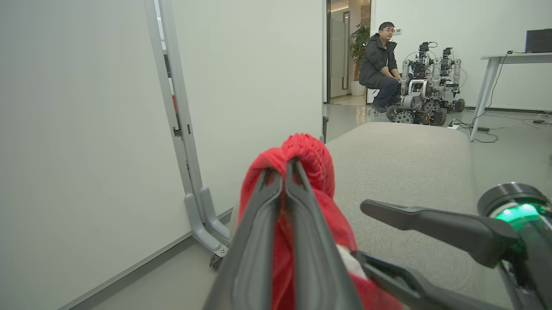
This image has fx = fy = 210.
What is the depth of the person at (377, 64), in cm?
290.2
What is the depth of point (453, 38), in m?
2.711
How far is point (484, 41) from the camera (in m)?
2.493
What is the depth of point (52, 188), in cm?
51.0
